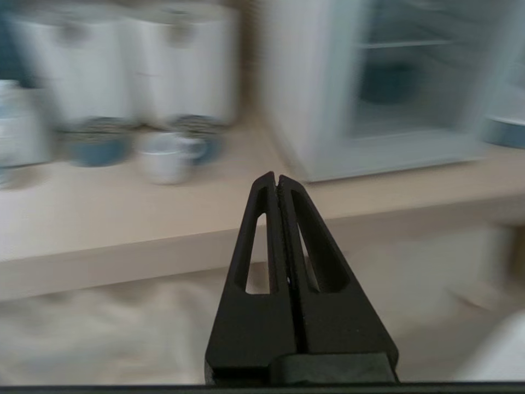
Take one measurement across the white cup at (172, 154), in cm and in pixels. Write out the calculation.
Real span ≈ 9.3 cm
Edges: (172, 132), (172, 184)
Span in the image = 184 - 132 = 52 px
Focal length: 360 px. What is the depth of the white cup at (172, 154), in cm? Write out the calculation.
Distance = focal length * real span / span in the image = 360 * 9.3 / 52 = 64.4 cm
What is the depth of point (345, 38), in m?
0.495
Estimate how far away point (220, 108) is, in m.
0.779
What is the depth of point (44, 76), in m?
0.721
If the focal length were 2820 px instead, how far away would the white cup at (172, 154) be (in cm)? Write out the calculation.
Distance = focal length * real span / span in the image = 2820 * 9.3 / 52 = 504.3 cm
